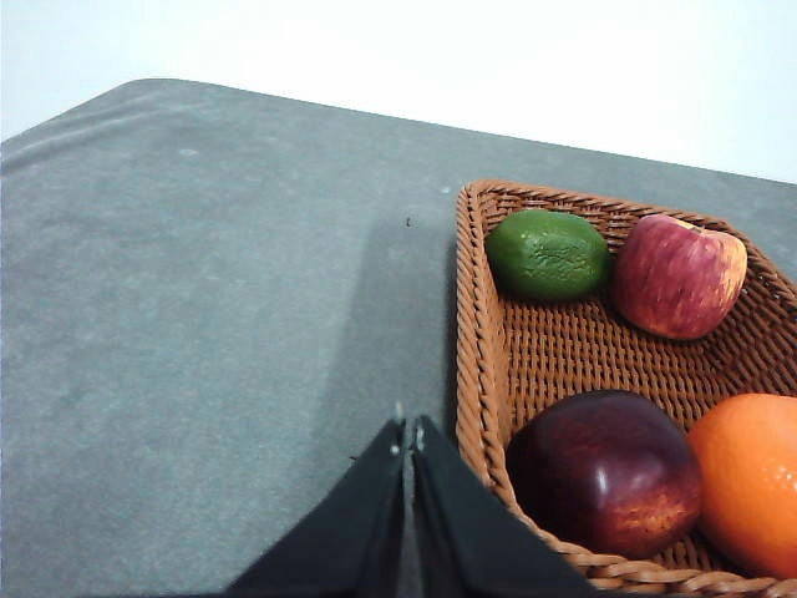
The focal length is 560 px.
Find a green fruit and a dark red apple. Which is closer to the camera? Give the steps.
Green fruit: at (548, 252), depth ≈ 34.0 cm
Dark red apple: at (605, 471), depth ≈ 19.1 cm
Compare the depths: 19.1 < 34.0
Closer: dark red apple
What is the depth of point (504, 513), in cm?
8.6
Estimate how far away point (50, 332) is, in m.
0.300
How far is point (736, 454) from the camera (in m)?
0.211
